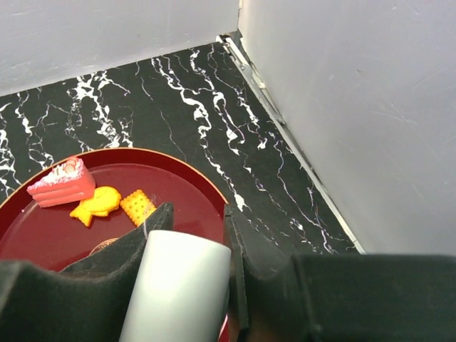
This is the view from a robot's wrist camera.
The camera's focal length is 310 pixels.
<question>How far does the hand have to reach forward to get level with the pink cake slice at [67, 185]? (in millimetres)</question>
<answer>141</answer>
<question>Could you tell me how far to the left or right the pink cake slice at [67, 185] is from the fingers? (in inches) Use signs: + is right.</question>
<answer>-6.4</answer>
